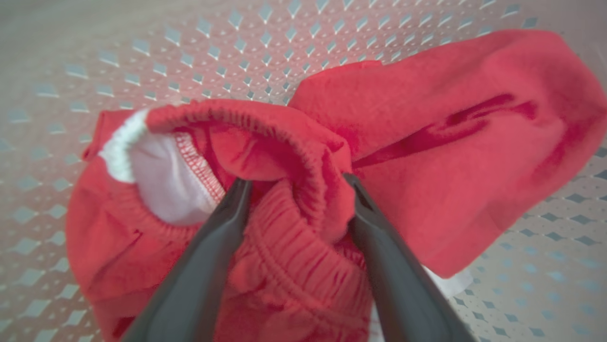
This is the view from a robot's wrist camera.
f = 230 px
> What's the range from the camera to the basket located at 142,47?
87 mm
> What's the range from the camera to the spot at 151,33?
83 mm
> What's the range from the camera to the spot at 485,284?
168 mm
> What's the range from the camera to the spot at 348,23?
113 mm
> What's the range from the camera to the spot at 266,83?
140 mm
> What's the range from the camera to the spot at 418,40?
131 mm
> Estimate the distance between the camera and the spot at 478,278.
175 mm
